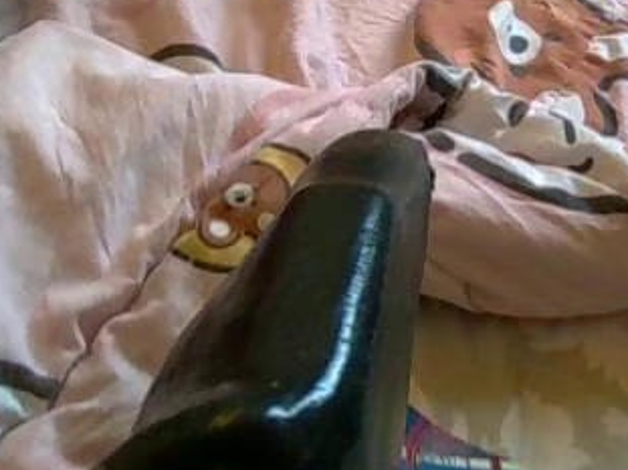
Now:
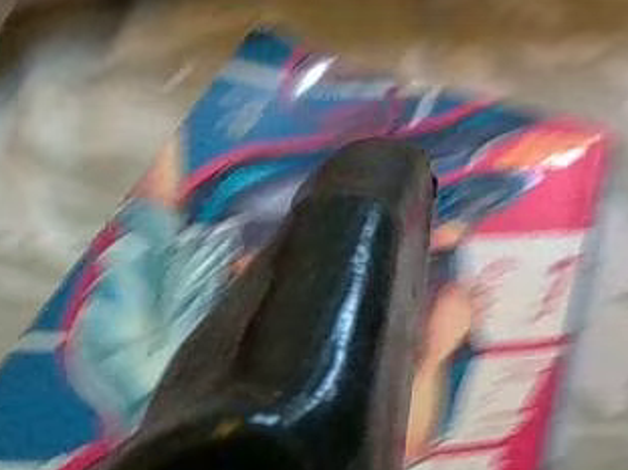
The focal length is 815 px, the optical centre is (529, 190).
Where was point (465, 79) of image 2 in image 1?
[554, 448]
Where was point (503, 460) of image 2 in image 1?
out of view
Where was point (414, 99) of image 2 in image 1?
out of view
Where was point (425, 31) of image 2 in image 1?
[525, 388]
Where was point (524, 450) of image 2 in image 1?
out of view
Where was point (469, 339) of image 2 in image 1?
out of view
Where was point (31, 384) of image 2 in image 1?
out of view
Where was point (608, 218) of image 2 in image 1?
out of view
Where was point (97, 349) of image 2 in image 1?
out of view
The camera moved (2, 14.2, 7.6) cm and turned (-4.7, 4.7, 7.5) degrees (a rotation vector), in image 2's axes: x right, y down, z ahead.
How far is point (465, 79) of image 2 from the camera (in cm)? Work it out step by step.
In image 1: (554, 448)
Lens distortion: small
Corrected for the turn = (554, 448) rotated by (4.7, -4.7, -7.5) degrees = (516, 375)
Disparity in y = 375 − 79 = 296 px
Pixels from centre = 375 − 190 = 185 px
Depth = (focal length × move down − pixels from centre × move ahead) ÷ disparity = (815 × 14.2 − 185 × 7.6) ÷ 296 = (11573 − 1406) ÷ 296 = 10167 ÷ 296 = 34.3 cm
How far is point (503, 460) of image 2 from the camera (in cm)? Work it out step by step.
In image 1: out of view, so can't triangulate
Estimated depth ≈ 22.5 cm
